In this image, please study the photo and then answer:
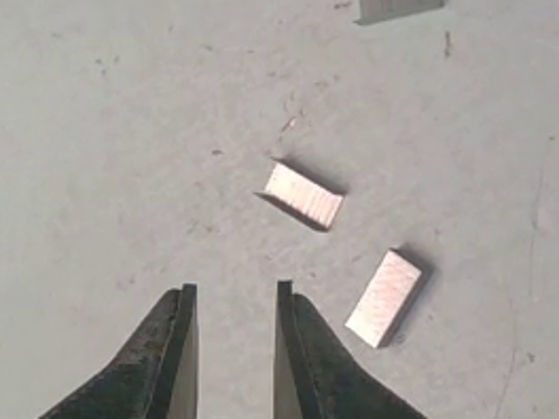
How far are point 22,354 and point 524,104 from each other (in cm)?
20.8

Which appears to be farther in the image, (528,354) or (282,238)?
(282,238)

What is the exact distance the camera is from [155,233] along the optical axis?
31.3 centimetres

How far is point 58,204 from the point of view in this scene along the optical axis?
13.36 inches

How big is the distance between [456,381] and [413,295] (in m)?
0.026

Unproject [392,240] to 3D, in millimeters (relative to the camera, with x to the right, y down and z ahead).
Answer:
(32, 9, 266)

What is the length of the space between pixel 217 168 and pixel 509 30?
0.103 metres

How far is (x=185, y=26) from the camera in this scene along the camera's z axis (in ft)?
1.021

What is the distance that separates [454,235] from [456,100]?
3.8 cm

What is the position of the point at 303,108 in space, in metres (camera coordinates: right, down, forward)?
(0.007, -0.031, 0.284)

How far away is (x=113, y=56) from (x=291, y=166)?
0.286 feet

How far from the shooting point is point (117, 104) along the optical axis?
32.6 cm

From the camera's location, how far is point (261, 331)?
0.288 meters

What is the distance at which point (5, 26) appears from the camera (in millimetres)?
360

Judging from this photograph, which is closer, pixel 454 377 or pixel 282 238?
pixel 454 377

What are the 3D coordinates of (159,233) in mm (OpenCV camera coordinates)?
(-41, 8, 312)

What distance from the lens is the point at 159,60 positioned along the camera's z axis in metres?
0.317

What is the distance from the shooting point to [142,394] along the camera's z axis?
9.7 centimetres

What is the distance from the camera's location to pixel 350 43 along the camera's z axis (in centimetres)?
27.7

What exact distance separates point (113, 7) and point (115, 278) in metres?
0.098
